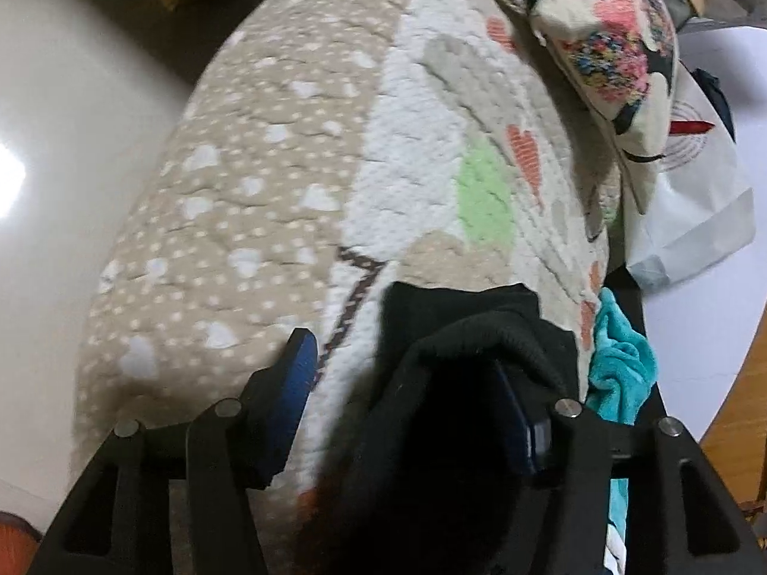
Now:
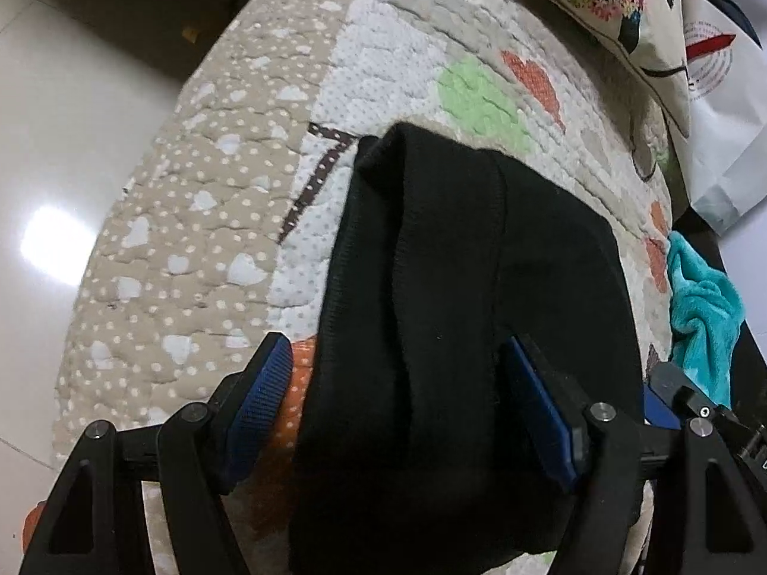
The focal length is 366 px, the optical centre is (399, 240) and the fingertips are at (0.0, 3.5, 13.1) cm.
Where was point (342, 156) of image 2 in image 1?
[371, 290]
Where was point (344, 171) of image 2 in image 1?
[372, 308]
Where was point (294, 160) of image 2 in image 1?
[322, 294]
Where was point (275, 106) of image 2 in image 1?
[300, 214]
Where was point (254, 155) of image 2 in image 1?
[278, 285]
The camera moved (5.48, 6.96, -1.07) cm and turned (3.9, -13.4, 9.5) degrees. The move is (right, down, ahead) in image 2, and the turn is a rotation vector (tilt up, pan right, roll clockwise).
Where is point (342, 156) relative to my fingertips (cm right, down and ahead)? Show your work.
In image 1: (371, 290)
Lens distortion: small
Without the rotation = (371, 290) rotated by (-3.9, 13.4, -9.5) degrees = (468, 313)
Disparity in y = 313 - 156 = 157 px
Pixels from centre = 313 - 240 = 73 px
Depth = (focal length * move down - pixels from centre * move ahead) / disparity = (366 * 6.96 - 73 * (-1.07)) / 157 = (2547.36 - (-78.11)) / 157 = 2625.47 / 157 = 16.7 cm
Right of the camera ≈ -2.7 cm
Down from the camera ≈ -4.0 cm
From the fingertips = (right, down, depth) - fingertips = (-2.7, -4.0, 16.7) - (0.0, 3.5, 13.1) = (-2.7, -7.5, 3.6) cm
Would closing now pinch that exact spot? no
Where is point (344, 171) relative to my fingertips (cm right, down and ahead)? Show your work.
In image 1: (372, 308)
Lens distortion: small
Without the rotation = (372, 308) rotated by (-3.9, 13.4, -9.5) degrees = (472, 332)
Disparity in y = 332 - 171 = 161 px
Pixels from centre = 332 - 240 = 92 px
Depth = (focal length * move down - pixels from centre * move ahead) / disparity = (366 * 6.96 - 92 * (-1.07)) / 161 = (2547.36 - (-98.44)) / 161 = 2645.8 / 161 = 16.4 cm
Right of the camera = (x - centre x) * depth / focal length = (344 - 399) * 16.4 / 366 = -2.5 cm
Down from the camera = (y - centre y) * depth / focal length = (171 - 240) * 16.4 / 366 = -3.1 cm
From the fingertips = (right, down, depth) - fingertips = (-2.5, -3.1, 16.4) - (0.0, 3.5, 13.1) = (-2.5, -6.6, 3.3) cm
Would closing now pinch that exact spot? no
